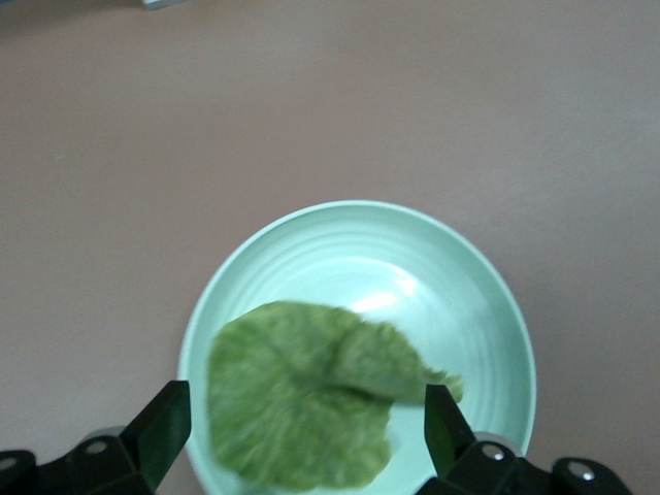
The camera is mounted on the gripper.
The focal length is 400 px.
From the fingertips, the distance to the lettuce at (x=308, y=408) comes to 6.8 centimetres.
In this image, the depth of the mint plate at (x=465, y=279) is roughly 24.9 centimetres.
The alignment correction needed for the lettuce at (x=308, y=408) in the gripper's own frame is 0.4 centimetres to the left and 3.2 centimetres down.
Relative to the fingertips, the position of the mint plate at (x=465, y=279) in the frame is higher.
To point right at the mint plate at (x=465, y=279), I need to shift 9.3 centimetres to the right and 3.7 centimetres up.
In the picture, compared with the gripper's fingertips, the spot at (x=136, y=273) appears higher.
